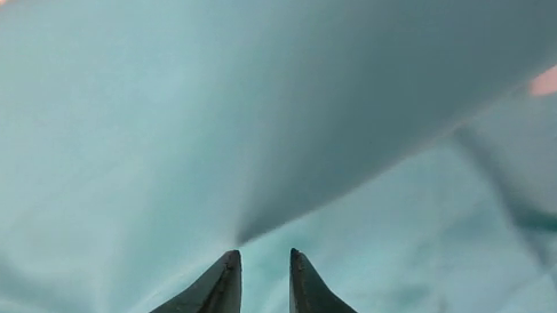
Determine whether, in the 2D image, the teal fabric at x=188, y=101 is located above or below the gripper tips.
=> above
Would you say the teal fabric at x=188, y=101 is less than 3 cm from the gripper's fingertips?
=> no
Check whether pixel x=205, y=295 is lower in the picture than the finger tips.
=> yes
